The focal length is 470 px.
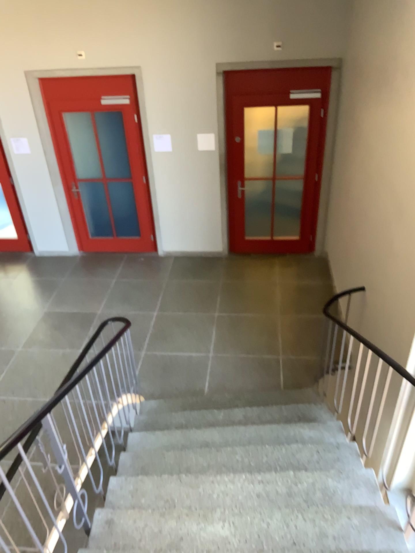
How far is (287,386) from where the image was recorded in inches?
172

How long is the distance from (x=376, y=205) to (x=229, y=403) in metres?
2.09

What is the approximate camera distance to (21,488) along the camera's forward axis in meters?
3.11

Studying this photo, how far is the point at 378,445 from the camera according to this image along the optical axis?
11.4 ft

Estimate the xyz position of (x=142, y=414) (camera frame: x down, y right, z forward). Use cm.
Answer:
(123, -55, 397)

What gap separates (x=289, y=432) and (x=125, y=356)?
4.43ft

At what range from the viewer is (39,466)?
11.4ft

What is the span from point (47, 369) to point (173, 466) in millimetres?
2254

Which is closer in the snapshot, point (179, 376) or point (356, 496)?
point (356, 496)

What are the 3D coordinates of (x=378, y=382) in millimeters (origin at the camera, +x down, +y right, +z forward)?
(806, 1237, 3354)

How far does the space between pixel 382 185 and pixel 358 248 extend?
85 centimetres

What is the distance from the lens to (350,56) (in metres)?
4.86

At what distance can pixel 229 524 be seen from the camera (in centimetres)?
247

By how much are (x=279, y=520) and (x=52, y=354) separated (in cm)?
322

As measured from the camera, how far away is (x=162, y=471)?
2.93m

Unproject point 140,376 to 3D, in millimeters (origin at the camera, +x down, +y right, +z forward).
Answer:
(1050, -658, 4637)

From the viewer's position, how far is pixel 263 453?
10.3 ft

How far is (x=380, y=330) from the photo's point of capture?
356 centimetres

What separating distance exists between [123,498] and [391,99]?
10.4 feet
